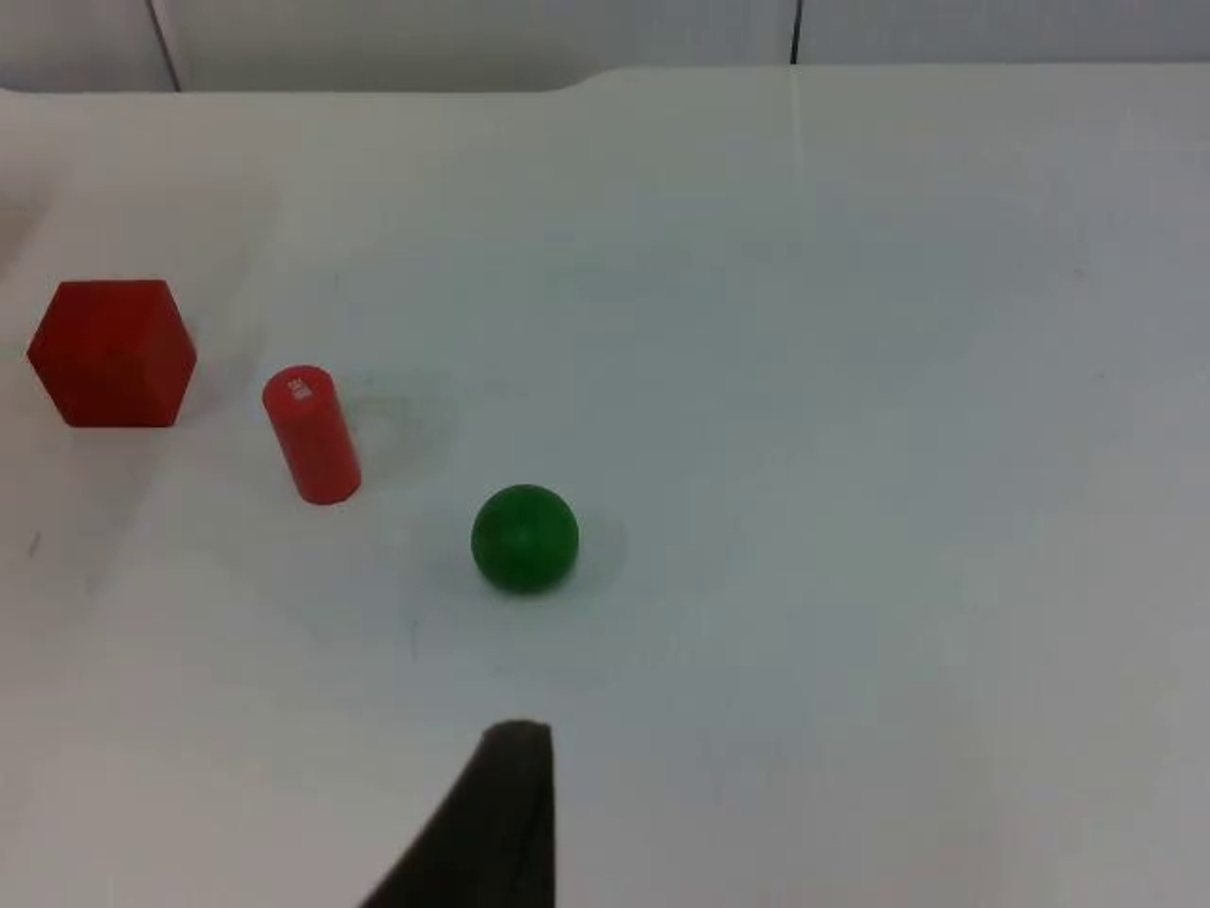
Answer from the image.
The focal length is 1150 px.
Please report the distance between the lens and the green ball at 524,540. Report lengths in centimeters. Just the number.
45.3
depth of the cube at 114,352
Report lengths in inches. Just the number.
19.9
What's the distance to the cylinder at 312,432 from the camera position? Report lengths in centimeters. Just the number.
47.3
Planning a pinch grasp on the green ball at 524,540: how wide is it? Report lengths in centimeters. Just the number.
4.3
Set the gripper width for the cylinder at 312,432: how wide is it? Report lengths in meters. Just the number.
0.028
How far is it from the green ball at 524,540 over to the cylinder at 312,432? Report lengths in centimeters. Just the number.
10.0
